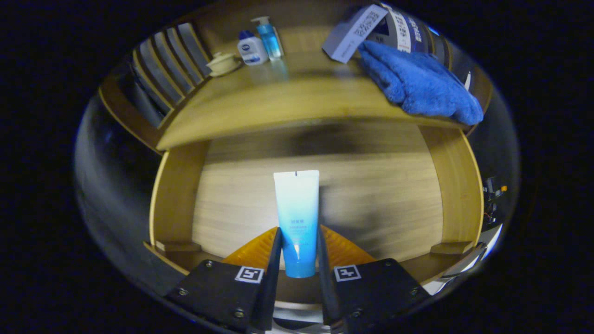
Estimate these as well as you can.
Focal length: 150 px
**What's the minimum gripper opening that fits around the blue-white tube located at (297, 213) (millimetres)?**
35 millimetres

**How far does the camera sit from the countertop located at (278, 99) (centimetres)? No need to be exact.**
18 centimetres

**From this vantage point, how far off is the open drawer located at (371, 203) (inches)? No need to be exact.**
9 inches

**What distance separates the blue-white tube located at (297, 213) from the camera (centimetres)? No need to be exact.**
13 centimetres

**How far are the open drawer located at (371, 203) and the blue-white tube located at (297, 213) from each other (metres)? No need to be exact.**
0.16 metres

